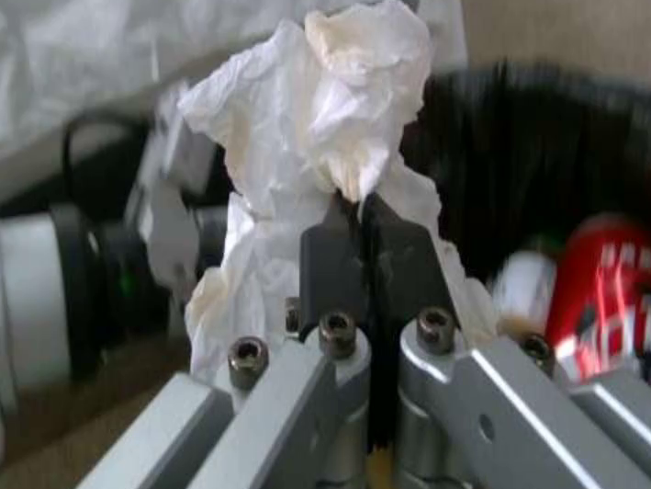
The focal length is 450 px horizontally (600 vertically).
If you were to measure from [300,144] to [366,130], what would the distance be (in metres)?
0.020

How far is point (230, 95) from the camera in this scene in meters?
0.134

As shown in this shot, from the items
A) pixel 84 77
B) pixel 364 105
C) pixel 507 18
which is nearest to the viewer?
pixel 364 105

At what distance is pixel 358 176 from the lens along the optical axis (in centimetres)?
13.0

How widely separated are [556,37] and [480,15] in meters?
0.185

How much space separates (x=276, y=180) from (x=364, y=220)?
28 mm

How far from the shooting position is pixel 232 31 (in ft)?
1.472

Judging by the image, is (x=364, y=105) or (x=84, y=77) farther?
(x=84, y=77)

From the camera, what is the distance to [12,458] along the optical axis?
0.745 metres

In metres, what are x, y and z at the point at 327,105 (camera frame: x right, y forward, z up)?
(0.001, 0.130, 0.031)

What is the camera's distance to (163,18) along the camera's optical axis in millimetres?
443

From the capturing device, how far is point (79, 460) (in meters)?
0.721

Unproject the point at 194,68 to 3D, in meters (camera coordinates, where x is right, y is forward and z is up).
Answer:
(-0.136, 0.455, 0.137)

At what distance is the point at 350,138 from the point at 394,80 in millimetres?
19

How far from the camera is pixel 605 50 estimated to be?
85.0cm

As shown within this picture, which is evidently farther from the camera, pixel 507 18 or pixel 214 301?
pixel 507 18

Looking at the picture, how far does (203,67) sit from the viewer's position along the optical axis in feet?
1.476

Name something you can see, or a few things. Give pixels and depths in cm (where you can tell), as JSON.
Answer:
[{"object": "red soda can", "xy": [620, 309]}, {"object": "crumpled white tissue", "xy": [306, 144], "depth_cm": 13.0}]
